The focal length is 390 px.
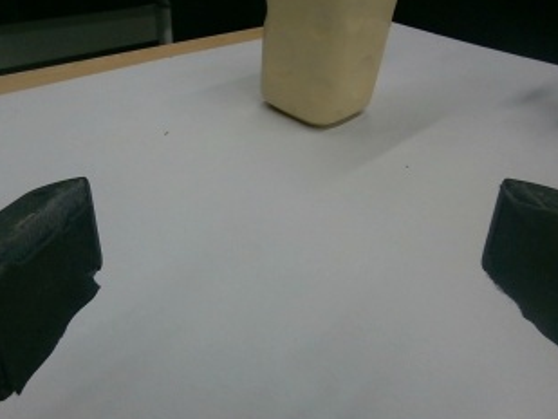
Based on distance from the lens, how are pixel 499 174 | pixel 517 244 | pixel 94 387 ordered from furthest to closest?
pixel 499 174, pixel 94 387, pixel 517 244

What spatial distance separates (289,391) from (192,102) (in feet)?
0.90

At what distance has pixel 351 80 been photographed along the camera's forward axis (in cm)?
31.0

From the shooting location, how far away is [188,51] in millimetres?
503

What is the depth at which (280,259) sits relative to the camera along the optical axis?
21.1cm

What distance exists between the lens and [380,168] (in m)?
0.29

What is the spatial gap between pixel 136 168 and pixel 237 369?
0.16m

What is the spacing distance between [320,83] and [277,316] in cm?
19.3

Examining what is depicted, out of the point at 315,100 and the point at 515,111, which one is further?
the point at 515,111

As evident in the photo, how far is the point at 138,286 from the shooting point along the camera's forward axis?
0.611ft

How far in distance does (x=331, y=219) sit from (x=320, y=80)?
4.75 inches

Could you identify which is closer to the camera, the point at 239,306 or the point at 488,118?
the point at 239,306

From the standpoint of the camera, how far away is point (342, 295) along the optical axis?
19.6 cm

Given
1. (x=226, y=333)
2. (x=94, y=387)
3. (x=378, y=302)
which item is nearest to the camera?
(x=94, y=387)

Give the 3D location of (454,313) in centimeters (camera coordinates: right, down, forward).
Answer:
(8.6, 5.1, 19.5)

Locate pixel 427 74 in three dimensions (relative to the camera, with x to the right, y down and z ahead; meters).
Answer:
(0.173, -0.158, 0.465)

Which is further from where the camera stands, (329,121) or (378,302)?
(329,121)

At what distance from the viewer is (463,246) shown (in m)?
0.23

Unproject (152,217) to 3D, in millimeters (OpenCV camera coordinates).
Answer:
(-74, 5, 227)

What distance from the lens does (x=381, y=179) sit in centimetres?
28.2

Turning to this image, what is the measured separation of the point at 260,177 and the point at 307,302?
106 mm

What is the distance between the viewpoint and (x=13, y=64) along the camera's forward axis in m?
1.40

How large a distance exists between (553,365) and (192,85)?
1.149 ft
